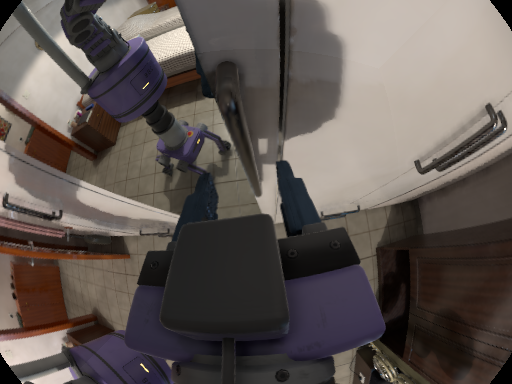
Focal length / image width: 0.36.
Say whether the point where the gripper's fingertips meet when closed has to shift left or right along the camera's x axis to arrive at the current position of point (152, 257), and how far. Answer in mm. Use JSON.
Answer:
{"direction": "left", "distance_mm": 40}

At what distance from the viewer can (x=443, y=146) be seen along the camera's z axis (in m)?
0.228

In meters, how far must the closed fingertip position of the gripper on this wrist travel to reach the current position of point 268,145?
0.078

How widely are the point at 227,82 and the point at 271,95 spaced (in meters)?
0.054

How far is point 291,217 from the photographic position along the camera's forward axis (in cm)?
9.7

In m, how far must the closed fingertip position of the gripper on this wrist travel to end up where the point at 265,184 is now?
0.210

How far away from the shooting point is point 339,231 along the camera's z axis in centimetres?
7.1

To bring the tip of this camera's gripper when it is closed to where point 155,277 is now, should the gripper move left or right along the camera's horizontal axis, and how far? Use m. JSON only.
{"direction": "left", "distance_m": 0.034}

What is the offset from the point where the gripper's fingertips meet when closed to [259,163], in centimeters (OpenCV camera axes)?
(1.4, -3.1, 10.7)

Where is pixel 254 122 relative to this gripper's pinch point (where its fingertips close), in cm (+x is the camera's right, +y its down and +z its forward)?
(0.8, -5.7, 1.1)

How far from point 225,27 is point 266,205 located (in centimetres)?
53.0

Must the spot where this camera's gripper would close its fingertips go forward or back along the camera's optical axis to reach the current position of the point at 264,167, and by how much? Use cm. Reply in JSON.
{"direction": "forward", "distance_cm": 12.3}

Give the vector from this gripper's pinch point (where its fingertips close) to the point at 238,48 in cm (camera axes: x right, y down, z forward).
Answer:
(-0.2, -7.8, -6.9)

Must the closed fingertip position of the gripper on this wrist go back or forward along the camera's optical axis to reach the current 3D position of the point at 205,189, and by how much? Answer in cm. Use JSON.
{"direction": "back", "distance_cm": 2.7}

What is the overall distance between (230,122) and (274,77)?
0.051 meters

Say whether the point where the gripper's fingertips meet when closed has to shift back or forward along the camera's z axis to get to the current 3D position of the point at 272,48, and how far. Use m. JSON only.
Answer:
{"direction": "back", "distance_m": 0.068}

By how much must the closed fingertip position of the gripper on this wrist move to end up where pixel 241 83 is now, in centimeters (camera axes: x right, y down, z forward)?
(-0.2, -7.0, -3.9)

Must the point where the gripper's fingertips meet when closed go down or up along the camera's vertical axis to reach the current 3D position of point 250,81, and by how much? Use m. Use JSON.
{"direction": "up", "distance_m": 0.071}

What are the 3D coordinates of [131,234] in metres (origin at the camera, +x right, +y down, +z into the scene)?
(-1.075, 0.367, 1.290)

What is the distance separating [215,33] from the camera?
0.246 ft
